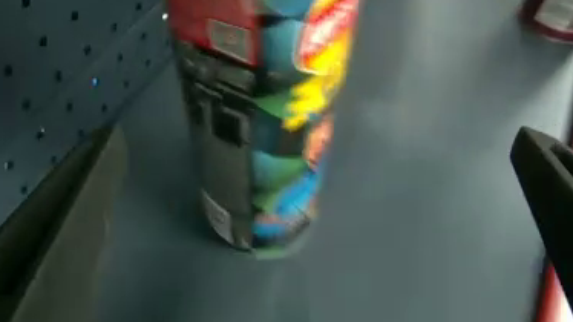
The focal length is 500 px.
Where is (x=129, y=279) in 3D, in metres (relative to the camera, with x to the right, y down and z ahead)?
(-0.088, 0.067, 0.279)

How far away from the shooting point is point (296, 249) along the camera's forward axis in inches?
11.51

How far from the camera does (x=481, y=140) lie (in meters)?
0.34

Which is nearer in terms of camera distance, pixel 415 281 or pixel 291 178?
pixel 291 178

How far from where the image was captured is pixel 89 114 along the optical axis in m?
0.33

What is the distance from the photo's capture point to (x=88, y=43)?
310 mm

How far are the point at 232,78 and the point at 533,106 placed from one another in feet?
0.88

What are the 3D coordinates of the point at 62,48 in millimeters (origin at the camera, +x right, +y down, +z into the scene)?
(-131, -65, 291)

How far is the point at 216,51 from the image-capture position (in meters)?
0.18

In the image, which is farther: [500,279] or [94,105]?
[94,105]

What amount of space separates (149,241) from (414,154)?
0.18 m

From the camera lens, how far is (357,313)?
26.9cm

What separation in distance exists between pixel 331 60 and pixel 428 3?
0.30 metres

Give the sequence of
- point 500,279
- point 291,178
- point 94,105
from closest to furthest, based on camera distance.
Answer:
1. point 291,178
2. point 500,279
3. point 94,105

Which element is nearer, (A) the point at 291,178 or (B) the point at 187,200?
(A) the point at 291,178

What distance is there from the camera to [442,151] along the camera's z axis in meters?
0.34

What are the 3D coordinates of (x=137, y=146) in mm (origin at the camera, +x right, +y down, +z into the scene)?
(-101, -9, 338)

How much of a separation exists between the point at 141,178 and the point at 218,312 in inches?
4.09

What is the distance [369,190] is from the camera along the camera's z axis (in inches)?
12.50

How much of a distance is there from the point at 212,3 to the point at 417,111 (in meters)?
0.23

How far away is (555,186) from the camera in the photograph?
10.7 centimetres

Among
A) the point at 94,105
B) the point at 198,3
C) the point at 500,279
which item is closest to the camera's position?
the point at 198,3

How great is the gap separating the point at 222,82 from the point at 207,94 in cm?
1.3
